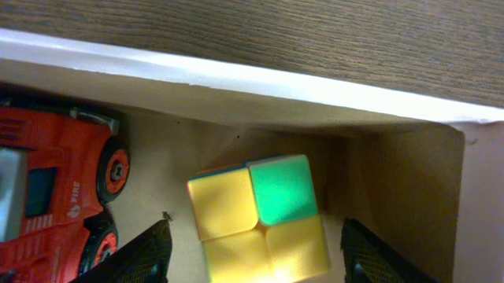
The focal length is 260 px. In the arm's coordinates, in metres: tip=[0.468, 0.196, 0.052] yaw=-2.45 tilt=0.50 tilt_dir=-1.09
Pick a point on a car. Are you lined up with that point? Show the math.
Car: at (65, 154)
Where the gripper would land: (249, 234)
Error right in the image ≈ -0.069 m
Error up in the image ≈ 0.029 m
Image right, in the arm's axes = (cos(yaw), sin(yaw)) = (cos(-2.45), sin(-2.45)) = (-0.770, -0.638)
Image up, in the arm's axes = (-sin(yaw), cos(yaw)) = (0.638, -0.770)
Move = error right × image right + error up × image up = -0.069 × (-0.770, -0.638) + 0.029 × (0.638, -0.770) = (0.072, 0.022) m
Goal = tip + move = (0.468, 0.196) + (0.072, 0.022) = (0.540, 0.218) m
Distance to move = √(0.072² + 0.022²) = 0.075 m
Lined up (within 0.02 m)? 0.075 ≥ 0.02, so no
